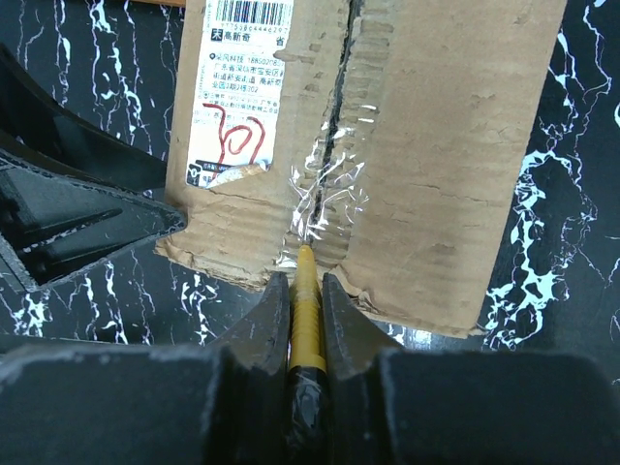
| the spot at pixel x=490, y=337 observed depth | 37 centimetres |
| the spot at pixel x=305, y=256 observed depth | 16 centimetres |
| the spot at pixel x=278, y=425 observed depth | 7 centimetres |
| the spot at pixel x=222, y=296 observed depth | 43 centimetres |
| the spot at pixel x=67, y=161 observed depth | 24 centimetres |
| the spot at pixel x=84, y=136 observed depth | 23 centimetres |
